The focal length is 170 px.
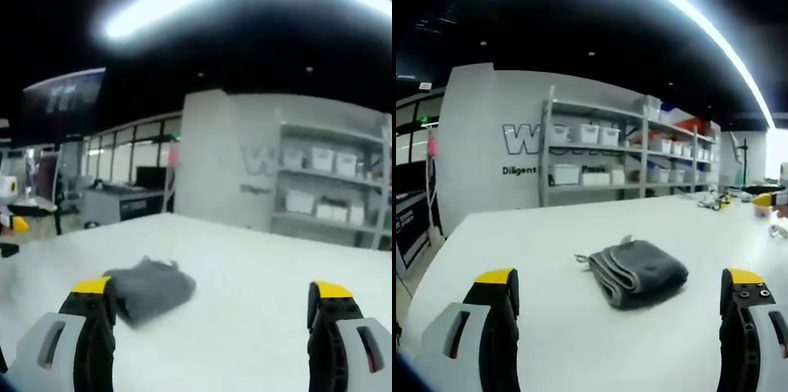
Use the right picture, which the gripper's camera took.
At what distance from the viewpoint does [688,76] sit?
226.9 centimetres

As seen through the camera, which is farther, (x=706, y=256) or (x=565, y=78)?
(x=565, y=78)

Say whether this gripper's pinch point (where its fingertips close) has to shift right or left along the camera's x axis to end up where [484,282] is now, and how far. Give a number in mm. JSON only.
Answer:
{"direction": "left", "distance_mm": 84}

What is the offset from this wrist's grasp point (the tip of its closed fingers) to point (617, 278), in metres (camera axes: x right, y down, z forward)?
(0.032, 0.118, 0.201)

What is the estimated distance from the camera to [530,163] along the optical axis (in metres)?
2.530

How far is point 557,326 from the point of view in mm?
236

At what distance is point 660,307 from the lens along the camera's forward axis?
0.893 feet

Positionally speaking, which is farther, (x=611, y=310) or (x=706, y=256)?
(x=706, y=256)

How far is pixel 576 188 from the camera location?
238.4 cm

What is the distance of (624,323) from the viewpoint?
0.243 m

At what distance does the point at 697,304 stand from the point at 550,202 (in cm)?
263.6

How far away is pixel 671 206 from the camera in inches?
44.30

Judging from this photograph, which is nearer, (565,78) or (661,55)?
(661,55)

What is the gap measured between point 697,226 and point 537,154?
7.955 feet

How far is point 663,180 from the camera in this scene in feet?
10.365

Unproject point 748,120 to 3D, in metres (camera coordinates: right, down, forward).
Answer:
(4.728, -2.415, 3.329)

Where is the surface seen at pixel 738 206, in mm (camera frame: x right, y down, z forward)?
(1195, 95, 1051)

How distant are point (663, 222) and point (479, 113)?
2.735 metres

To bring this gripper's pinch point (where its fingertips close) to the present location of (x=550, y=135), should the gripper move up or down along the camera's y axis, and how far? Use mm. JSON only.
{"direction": "up", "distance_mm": 836}

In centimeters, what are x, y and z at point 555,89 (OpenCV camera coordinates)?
(-66.2, -173.7, 244.0)

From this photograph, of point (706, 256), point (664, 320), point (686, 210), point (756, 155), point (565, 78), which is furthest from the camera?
point (756, 155)

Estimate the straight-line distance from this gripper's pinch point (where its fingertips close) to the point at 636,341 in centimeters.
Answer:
20.3

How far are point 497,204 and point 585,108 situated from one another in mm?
1889

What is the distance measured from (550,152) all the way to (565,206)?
1.791m

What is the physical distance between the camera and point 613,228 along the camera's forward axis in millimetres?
728

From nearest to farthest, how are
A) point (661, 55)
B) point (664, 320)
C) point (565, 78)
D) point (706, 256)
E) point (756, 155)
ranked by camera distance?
point (664, 320), point (706, 256), point (661, 55), point (565, 78), point (756, 155)

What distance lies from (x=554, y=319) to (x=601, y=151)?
2.947 metres
